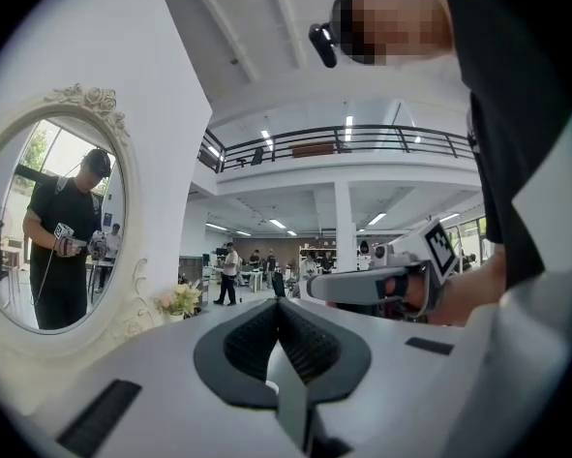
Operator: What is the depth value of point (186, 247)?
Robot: Approximately 312.3 centimeters
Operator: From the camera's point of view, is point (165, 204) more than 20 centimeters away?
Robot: Yes
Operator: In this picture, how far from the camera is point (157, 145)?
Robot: Approximately 37.8 centimeters
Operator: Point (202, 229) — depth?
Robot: Approximately 359.7 centimeters
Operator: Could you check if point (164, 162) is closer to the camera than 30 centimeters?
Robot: No
